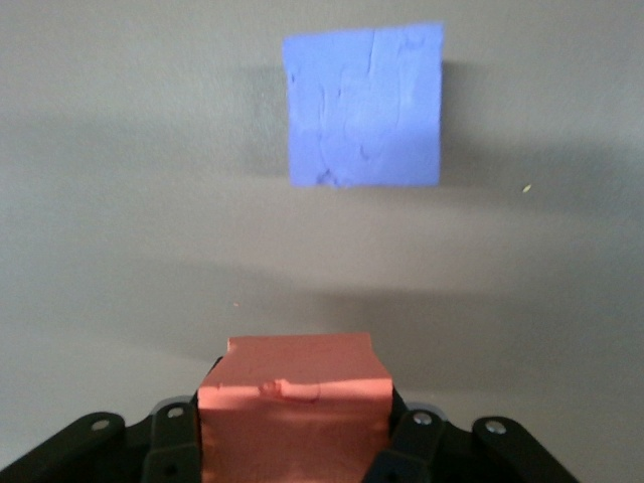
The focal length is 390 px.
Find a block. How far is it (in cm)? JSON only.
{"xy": [363, 86], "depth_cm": 15.1}
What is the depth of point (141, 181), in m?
0.239
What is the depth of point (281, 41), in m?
0.205
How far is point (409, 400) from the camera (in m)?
0.247
